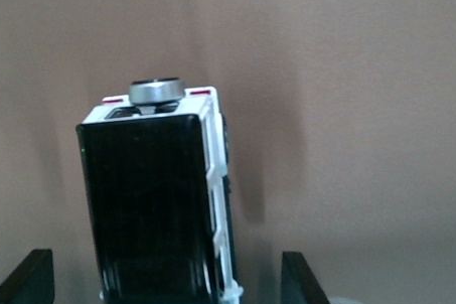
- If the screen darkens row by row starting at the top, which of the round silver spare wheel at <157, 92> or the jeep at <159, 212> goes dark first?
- The round silver spare wheel.
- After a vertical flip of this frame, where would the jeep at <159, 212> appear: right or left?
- Left.
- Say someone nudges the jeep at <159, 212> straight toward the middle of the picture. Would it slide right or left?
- Right.
